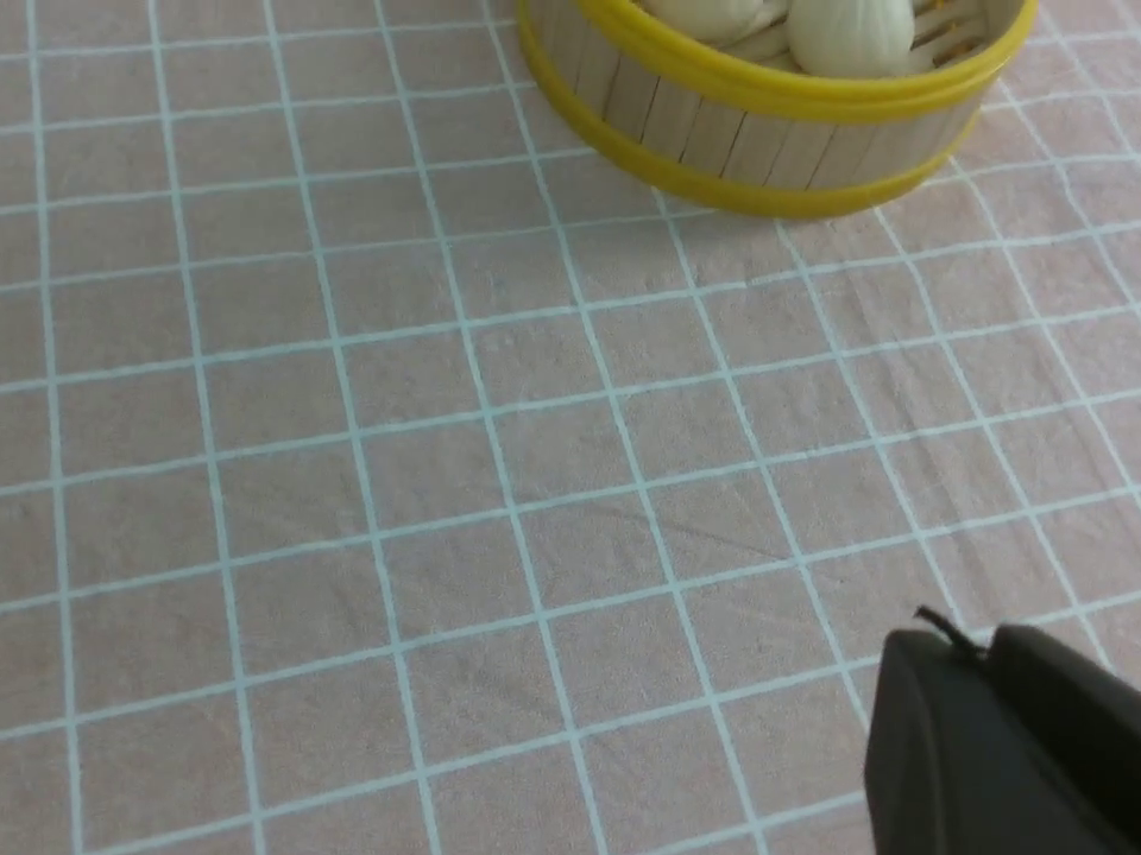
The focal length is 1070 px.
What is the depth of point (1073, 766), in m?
0.092
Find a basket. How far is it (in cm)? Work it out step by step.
Position in the image: (763, 140)
Edge pixels: (556, 109), (977, 109)
Span in the image = 977 - 556 = 421 px
Real span ~ 17.6 cm
Depth = focal length * real span / span in the image = 1070 * 17.6 / 421 = 44.7 cm
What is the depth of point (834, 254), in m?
0.455
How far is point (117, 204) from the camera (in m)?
0.408
